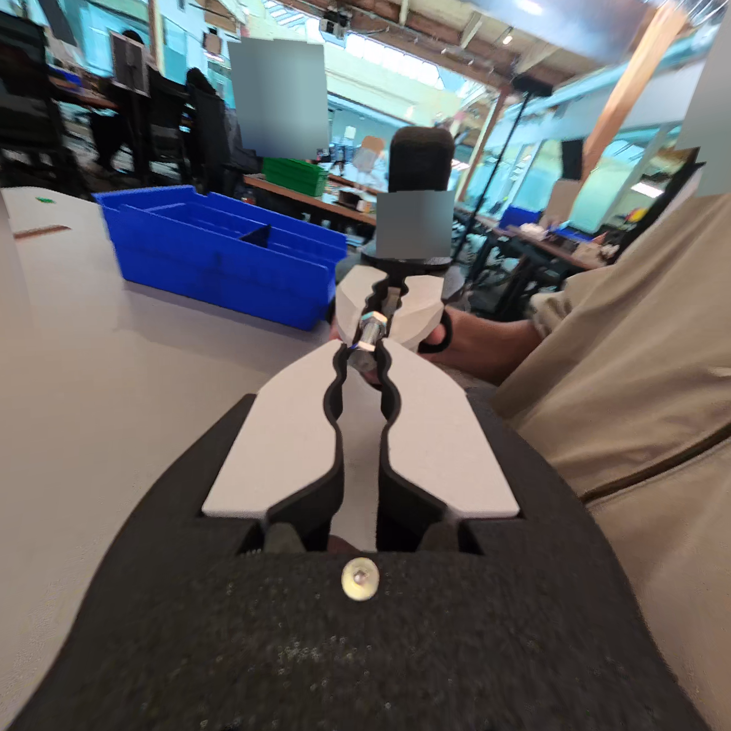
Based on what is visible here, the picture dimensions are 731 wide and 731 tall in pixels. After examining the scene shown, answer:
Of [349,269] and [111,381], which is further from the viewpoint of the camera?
[111,381]

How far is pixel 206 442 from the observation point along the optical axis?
0.078m

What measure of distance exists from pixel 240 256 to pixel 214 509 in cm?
37.7

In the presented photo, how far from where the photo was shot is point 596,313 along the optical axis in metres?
0.335

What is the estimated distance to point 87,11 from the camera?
4.608 metres

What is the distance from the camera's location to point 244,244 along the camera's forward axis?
37.0 centimetres

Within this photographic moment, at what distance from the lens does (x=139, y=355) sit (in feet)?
1.018

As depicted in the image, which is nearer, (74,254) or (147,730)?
(147,730)

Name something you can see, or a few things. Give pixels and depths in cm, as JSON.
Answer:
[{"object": "blue bin", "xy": [221, 261], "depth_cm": 38.6}, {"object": "grey table", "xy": [99, 375], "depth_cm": 27.5}, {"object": "hex nut", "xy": [374, 315], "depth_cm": 14.9}]

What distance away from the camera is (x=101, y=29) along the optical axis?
4655mm

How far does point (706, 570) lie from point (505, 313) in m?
3.174

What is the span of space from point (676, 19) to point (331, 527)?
4630 mm

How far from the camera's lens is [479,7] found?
2.949m

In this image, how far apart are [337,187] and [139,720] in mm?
2579

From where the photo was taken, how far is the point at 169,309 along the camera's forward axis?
389 millimetres

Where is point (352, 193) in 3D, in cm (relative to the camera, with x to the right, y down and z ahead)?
(-7.0, -91.0, 162.3)

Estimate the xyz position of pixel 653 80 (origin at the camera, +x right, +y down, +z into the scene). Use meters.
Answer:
(3.314, -3.275, 3.529)

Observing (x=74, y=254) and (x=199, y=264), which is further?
(x=74, y=254)
